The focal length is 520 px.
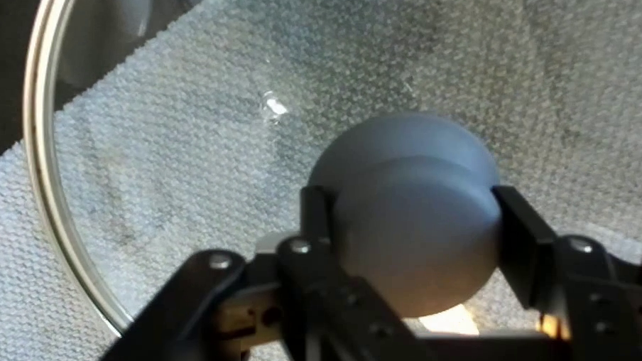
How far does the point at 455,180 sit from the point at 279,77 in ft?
0.32

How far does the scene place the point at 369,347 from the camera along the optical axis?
3.35 inches

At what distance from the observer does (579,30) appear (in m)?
0.20

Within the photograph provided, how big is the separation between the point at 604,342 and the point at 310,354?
5.2 centimetres

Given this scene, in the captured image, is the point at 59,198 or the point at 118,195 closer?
the point at 59,198

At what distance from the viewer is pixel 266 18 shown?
20.3 cm

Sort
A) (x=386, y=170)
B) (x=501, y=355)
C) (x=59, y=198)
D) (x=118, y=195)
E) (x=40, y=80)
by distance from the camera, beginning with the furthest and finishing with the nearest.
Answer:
1. (x=118, y=195)
2. (x=59, y=198)
3. (x=40, y=80)
4. (x=386, y=170)
5. (x=501, y=355)

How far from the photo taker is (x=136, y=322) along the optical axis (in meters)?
0.10

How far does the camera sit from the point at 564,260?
0.12 meters

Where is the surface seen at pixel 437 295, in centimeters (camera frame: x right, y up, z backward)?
(3.3, -3.3, -15.1)

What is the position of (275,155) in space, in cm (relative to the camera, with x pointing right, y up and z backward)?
(-2.0, 1.1, -22.6)

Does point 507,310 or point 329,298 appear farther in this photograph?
point 507,310

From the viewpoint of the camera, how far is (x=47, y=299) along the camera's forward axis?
266 millimetres

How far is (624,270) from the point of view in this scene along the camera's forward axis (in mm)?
127

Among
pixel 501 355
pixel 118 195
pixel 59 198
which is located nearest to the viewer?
pixel 501 355

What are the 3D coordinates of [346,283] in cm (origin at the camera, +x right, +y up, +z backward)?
(0.5, -2.0, -10.3)

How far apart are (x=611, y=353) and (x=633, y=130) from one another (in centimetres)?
15.5

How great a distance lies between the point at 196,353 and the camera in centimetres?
9.7

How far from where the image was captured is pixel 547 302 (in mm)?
134

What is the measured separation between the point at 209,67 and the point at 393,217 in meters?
0.11

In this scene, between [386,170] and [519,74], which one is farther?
[519,74]

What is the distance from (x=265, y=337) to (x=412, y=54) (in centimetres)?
12.9

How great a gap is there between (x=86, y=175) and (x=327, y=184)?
13.4cm
